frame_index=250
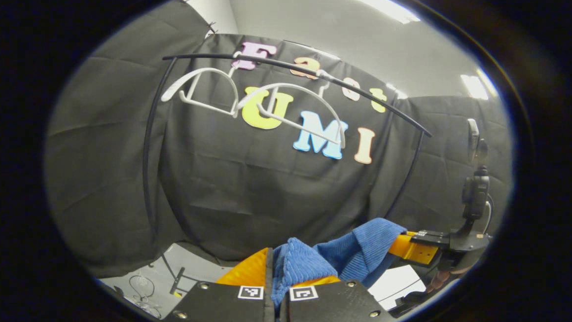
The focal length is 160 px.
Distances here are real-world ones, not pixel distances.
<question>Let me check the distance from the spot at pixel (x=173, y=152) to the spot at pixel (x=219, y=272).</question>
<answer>approximately 105.0 cm</answer>
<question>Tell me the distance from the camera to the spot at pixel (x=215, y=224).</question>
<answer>approximately 93.5 cm</answer>
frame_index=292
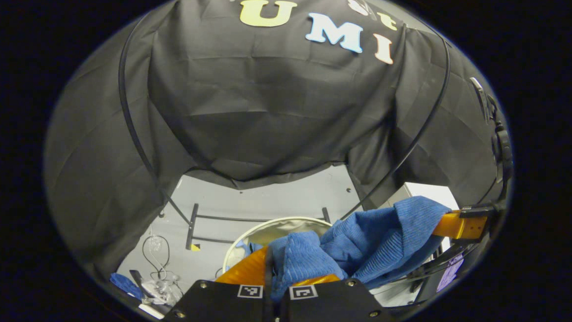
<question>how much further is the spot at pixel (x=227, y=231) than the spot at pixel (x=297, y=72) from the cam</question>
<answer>approximately 11.9 cm</answer>
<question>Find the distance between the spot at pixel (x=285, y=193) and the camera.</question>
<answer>approximately 106.2 cm</answer>
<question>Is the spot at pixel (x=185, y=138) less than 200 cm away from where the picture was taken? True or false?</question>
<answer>true</answer>
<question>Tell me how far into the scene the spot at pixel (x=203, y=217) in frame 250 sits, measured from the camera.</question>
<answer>approximately 92.0 cm</answer>
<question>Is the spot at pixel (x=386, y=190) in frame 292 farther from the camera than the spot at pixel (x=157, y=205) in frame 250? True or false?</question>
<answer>true</answer>
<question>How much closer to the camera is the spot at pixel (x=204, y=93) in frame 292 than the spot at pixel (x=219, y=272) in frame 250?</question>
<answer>14.6 cm</answer>
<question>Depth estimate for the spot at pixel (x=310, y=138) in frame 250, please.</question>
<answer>approximately 101.7 cm</answer>
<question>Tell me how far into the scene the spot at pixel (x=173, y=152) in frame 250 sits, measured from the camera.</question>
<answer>approximately 84.2 cm</answer>
